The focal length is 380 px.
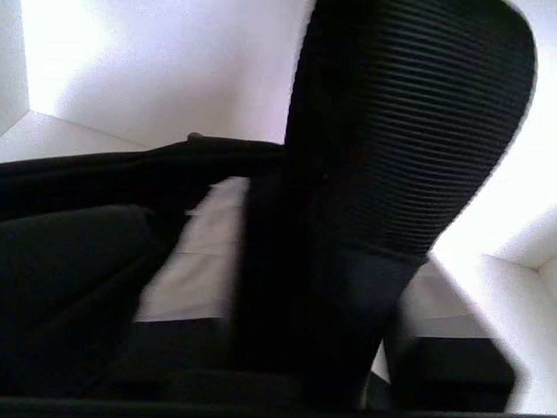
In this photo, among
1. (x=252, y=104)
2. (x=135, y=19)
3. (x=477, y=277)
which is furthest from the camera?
(x=477, y=277)

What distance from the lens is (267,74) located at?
18.64 inches

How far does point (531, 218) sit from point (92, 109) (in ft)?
2.283

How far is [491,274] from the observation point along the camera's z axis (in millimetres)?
624

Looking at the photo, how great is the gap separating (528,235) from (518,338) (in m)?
0.223

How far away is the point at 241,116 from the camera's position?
51.3 centimetres

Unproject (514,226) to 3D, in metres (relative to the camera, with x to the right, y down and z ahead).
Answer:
(0.394, 0.029, 0.638)

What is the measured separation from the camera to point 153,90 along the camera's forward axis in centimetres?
49.0

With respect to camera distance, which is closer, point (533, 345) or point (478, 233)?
point (533, 345)

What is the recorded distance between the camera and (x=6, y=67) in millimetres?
434

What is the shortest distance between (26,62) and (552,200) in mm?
774

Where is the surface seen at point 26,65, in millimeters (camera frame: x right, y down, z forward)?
(-320, -182, 468)

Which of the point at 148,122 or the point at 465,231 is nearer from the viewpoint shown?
the point at 148,122

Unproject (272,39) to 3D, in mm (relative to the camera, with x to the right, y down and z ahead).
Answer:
(-8, -199, 444)

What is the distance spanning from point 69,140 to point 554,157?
0.671 m

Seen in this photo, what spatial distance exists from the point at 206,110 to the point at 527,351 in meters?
0.525

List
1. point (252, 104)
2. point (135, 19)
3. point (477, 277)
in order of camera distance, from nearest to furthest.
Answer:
point (135, 19) < point (252, 104) < point (477, 277)

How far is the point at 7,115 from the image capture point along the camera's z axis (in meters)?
0.464

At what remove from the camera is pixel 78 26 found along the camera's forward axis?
0.436 meters

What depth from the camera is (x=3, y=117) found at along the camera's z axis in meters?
0.458

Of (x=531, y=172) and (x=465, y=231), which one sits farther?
(x=465, y=231)

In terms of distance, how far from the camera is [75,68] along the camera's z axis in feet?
1.546

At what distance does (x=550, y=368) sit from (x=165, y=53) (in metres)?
0.624
